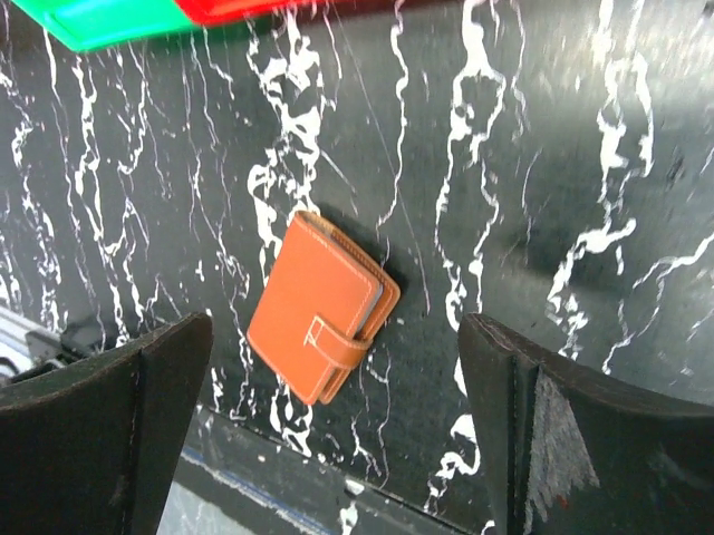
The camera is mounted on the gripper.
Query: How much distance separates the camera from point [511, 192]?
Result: Depth: 20.4cm.
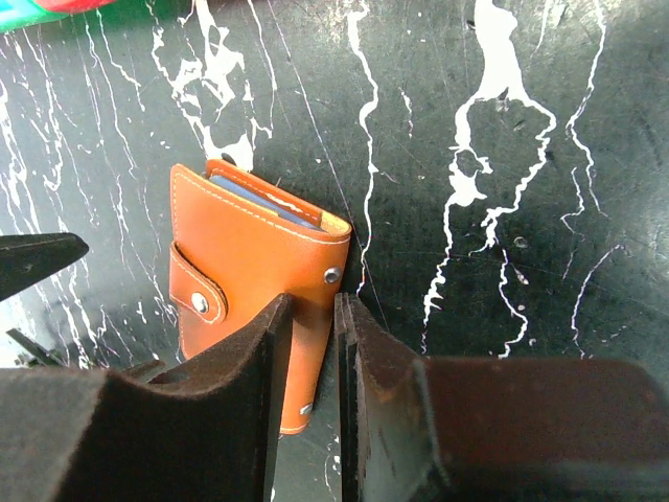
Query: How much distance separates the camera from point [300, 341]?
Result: Depth: 15.7cm.
